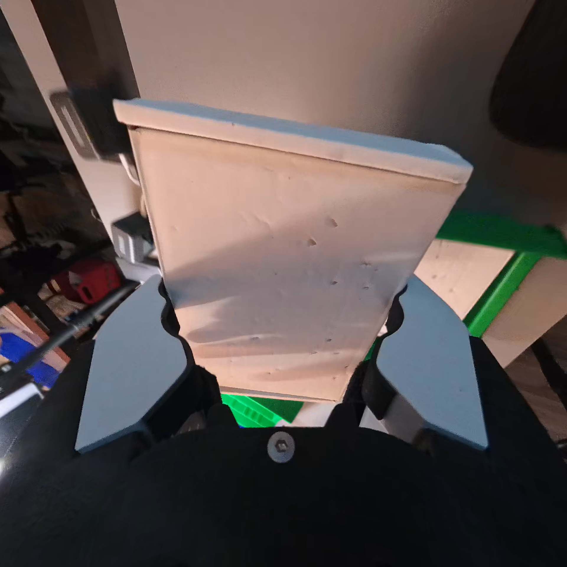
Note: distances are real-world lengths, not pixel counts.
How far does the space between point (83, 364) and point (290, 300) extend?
0.074 m

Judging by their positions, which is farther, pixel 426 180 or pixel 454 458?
pixel 426 180

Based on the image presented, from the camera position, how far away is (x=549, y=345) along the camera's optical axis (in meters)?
1.004

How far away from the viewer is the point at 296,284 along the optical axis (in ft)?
0.330

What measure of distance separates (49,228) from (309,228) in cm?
188.5

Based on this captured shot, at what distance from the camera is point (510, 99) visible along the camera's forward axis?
185 mm

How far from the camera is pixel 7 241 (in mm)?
2409

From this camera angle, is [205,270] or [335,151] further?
[205,270]

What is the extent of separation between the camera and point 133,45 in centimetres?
27.7

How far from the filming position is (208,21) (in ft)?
0.782

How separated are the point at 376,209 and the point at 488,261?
0.222m

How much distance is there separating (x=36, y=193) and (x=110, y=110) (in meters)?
2.113

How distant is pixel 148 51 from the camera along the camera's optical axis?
27.5 cm

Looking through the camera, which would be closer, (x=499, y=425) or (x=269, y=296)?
(x=499, y=425)

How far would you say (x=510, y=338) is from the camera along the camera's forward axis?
32.2cm

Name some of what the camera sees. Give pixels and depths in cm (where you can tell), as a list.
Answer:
- white mailer box [294,245]: 8.9 cm
- green bin [254,408]

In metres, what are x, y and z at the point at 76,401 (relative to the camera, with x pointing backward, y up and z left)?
(-0.062, -0.031, 0.054)

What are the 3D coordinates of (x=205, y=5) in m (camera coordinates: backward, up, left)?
(-0.232, 0.271, 0.076)
